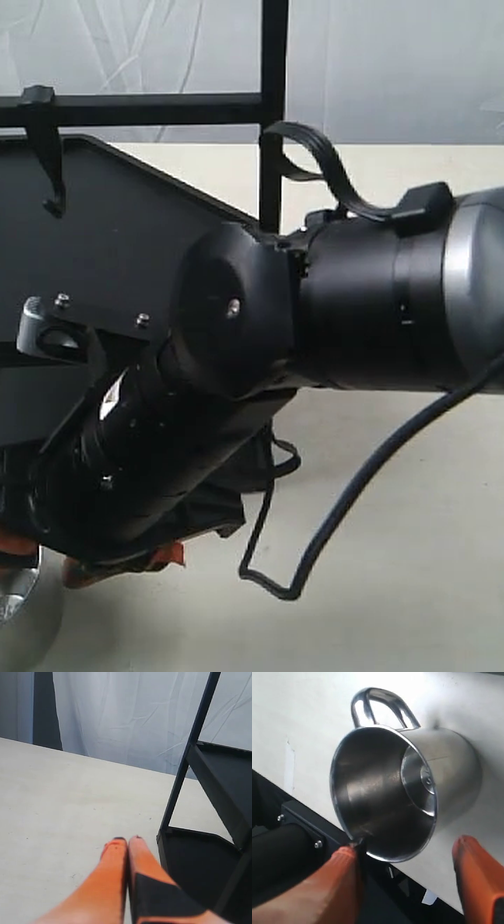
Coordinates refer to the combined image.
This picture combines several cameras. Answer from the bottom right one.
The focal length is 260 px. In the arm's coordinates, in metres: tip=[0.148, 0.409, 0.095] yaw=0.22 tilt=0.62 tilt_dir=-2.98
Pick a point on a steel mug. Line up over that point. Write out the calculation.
Steel mug: at (405, 790)
Where the gripper would land: (446, 830)
Gap right in the image ≈ -0.079 m
Gap up in the image ≈ -0.012 m (as if seen from straight overhead; perspective puts the point's pixel above the landing spot)
Image right, in the arm's axes = (cos(yaw), sin(yaw)) = (cos(0.22), sin(0.22)) = (0.976, 0.218)
Image up, in the arm's axes = (-sin(yaw), cos(yaw)) = (-0.218, 0.976)
Move = gap right × image right + gap up × image up = -0.079 × (0.976, 0.218) + (-0.012) × (-0.218, 0.976) = (-0.074, -0.029) m
New position = tip + move = (0.148, 0.409) + (-0.074, -0.029) = (0.074, 0.380) m
Distance to move = √((-0.074)² + (-0.029)²) = 0.079 m
Lined up before the move (within 0.02 m)? 0.079 ≥ 0.02, so no
